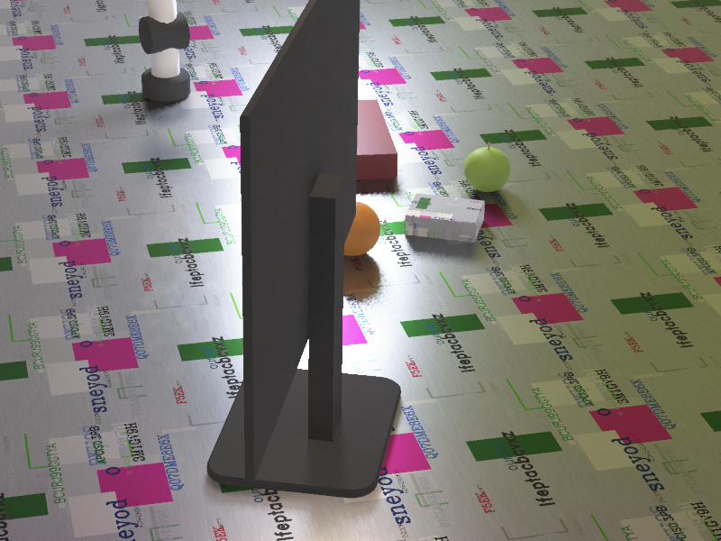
**Question:** Depth check: is the box at pixel column 444, row 217 in front of point column 344, row 60 from the camera's point of view? (yes/no)
**Answer:** No

**Question:** Depth check: is point column 574, row 313 in front of the monitor at pixel column 302, row 276 from the camera's point of view? (yes/no)
**Answer:** No

**Question:** Depth check: is point column 177, row 19 in front of point column 332, row 290 from the camera's point of view? (yes/no)
**Answer:** No

**Question:** Depth check: is point column 272, row 420 in front of point column 438, row 205 from the camera's point of view? (yes/no)
**Answer:** Yes

**Question:** How far off is the box at pixel column 444, row 217 from point column 574, row 313? Answer in a sentence.
**Answer:** From point column 574, row 313 to the box at pixel column 444, row 217 it is 0.24 meters.

